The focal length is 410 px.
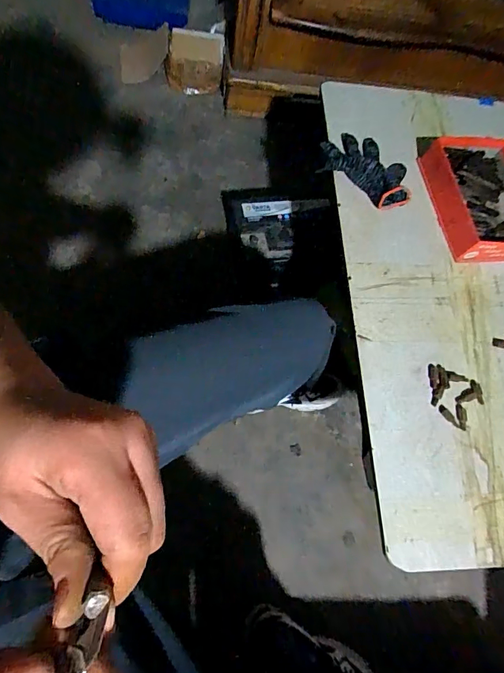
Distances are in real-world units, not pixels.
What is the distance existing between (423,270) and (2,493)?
0.609 m

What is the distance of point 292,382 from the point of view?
0.570 m

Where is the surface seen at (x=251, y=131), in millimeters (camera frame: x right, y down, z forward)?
(-2, -625, 1228)

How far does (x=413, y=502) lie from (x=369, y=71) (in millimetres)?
1130

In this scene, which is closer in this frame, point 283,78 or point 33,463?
point 33,463

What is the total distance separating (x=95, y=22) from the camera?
4.119ft

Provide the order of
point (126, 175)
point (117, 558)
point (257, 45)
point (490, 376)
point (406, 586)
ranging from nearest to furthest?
1. point (117, 558)
2. point (490, 376)
3. point (406, 586)
4. point (257, 45)
5. point (126, 175)

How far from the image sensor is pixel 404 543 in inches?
19.36

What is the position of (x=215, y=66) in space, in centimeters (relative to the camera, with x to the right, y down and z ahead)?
(-10.5, -77.4, 114.5)

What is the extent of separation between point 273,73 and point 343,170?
666mm

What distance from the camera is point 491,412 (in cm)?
57.2

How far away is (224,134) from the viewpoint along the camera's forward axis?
1.204m

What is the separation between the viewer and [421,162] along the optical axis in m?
0.686

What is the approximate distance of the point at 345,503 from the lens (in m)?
0.923

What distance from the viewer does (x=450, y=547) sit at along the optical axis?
1.635 ft

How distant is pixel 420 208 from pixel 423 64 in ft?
2.598

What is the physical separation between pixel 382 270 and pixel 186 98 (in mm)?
949

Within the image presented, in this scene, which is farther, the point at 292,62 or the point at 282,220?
the point at 292,62

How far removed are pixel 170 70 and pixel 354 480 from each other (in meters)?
1.240

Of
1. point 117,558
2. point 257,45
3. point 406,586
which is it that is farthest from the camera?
point 257,45

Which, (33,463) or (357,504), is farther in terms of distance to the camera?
(357,504)

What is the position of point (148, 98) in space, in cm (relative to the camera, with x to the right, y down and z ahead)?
(-30.9, -70.7, 118.6)

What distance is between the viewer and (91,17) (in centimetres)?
125.7
